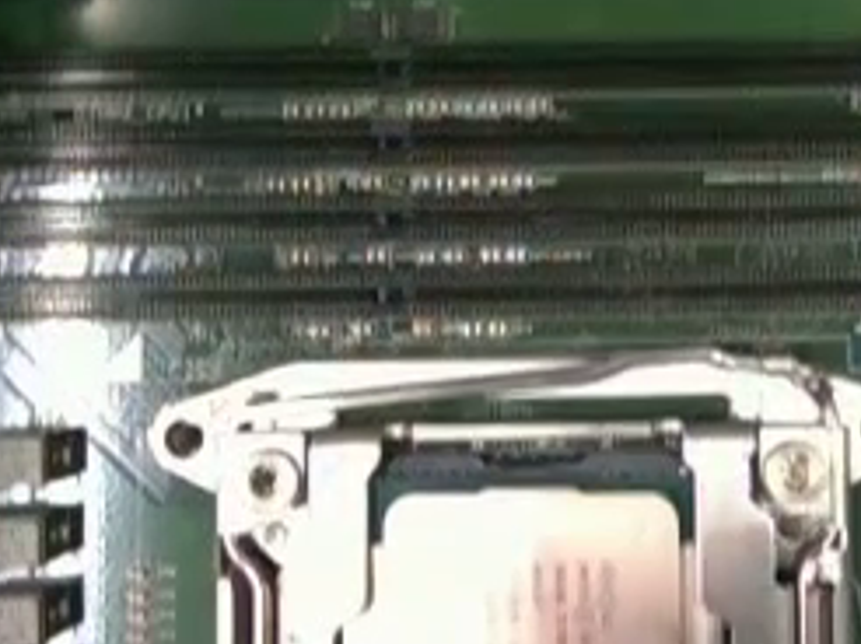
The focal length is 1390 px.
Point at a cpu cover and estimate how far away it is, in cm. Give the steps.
Position in the image: (530, 428)
Endpoints: (215, 630), (851, 611)
Apparent size = sqrt((851 - 215)^2 + (630 - 611)^2) = 636 px
True size: about 8.3 cm
Distance from the camera = focal length * true size / apparent size = 1390 * 8.3 / 636 = 18.1 cm
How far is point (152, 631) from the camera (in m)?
0.185
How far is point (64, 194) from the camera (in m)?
0.188
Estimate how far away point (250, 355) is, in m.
0.188
